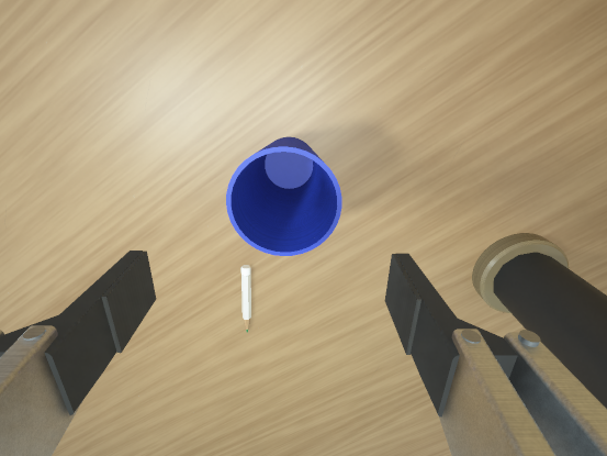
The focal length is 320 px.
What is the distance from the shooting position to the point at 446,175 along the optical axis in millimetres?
314

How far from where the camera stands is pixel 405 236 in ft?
1.117

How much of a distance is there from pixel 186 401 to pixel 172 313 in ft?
0.482

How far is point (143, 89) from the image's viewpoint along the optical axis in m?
0.279

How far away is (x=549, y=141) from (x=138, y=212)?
0.400m

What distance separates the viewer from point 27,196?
31.7 cm

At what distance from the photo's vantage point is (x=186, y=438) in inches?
18.46

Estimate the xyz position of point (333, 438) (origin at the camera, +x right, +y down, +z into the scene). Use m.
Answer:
(0.043, 0.305, 0.472)

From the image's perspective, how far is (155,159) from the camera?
304 millimetres

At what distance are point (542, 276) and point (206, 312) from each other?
1.123ft

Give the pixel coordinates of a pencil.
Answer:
(246, 295)

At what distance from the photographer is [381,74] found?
0.909ft

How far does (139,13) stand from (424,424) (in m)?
0.577

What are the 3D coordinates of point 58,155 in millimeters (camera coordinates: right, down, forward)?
(-230, -68, 301)

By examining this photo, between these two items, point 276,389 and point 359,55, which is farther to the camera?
point 276,389

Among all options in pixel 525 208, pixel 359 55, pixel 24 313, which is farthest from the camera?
pixel 24 313

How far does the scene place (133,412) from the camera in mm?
445

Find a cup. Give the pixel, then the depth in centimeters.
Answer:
(284, 199), 29.1 centimeters
